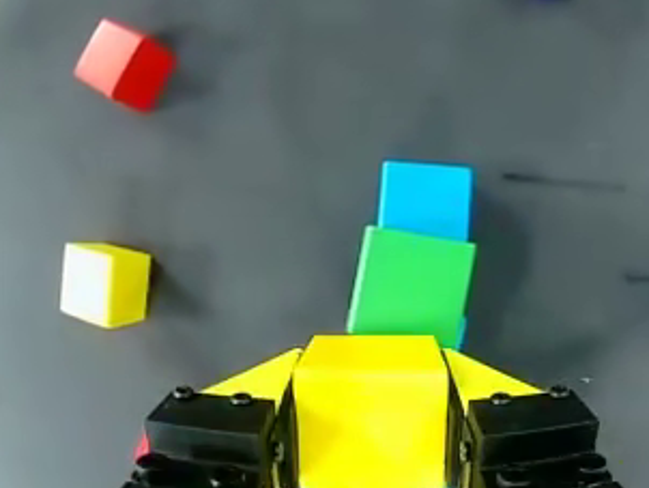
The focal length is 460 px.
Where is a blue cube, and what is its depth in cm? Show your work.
Pixel: (424, 196)
Opposite edges: (381, 196), (471, 204)
Size in pixels = sqrt((471 - 381)^2 + (204 - 196)^2) = 90 px
Real size ≈ 2.9 cm
Distance = focal length * real size / size in pixels = 460 * 2.9 / 90 = 14.8 cm
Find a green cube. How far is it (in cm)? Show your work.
Pixel: (413, 276)
Opposite edges: (357, 278), (465, 297)
Size in pixels = sqrt((465 - 357)^2 + (297 - 278)^2) = 110 px
Real size ≈ 2.9 cm
Distance = focal length * real size / size in pixels = 460 * 2.9 / 110 = 12.1 cm
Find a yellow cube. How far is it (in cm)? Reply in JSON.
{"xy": [104, 293], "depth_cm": 15.1}
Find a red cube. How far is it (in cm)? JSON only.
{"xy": [123, 65], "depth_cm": 16.0}
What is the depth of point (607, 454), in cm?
16.1
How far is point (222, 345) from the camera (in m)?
0.177
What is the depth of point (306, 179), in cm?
18.1
